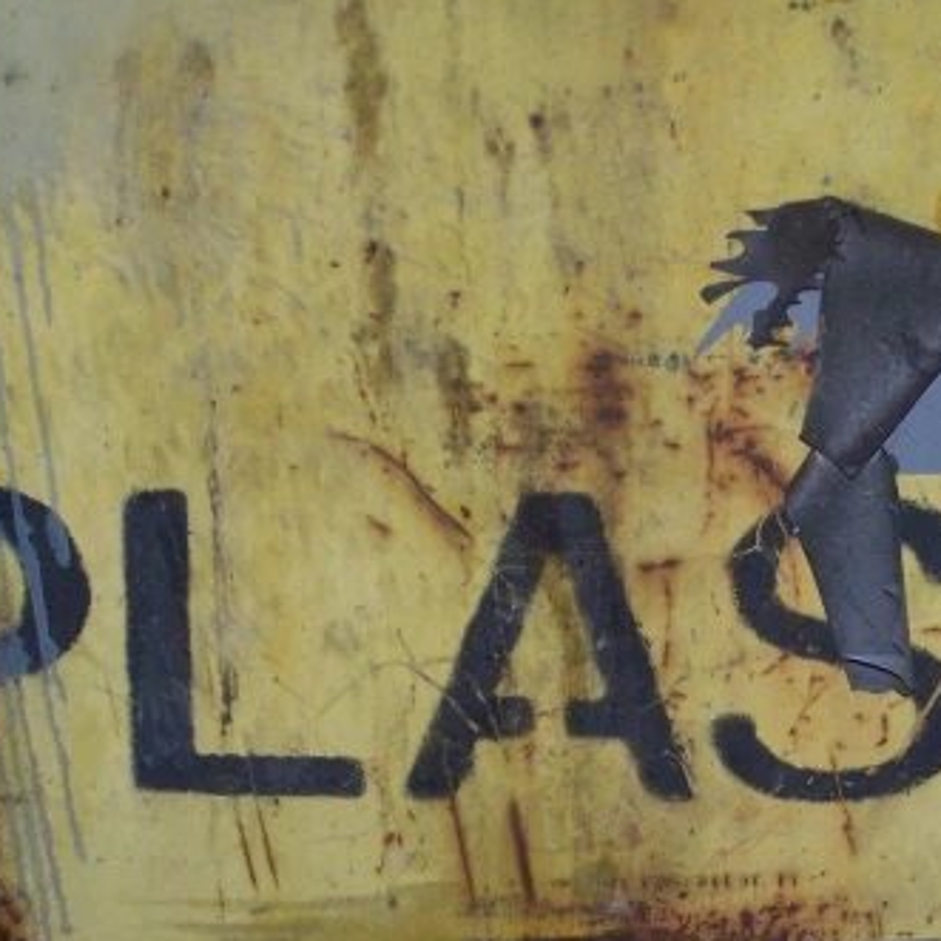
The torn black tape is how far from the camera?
Approx. 1.40 m.

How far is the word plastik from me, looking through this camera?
Approx. 1.43 m.

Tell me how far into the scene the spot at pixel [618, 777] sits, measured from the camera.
Approx. 1.46 m.

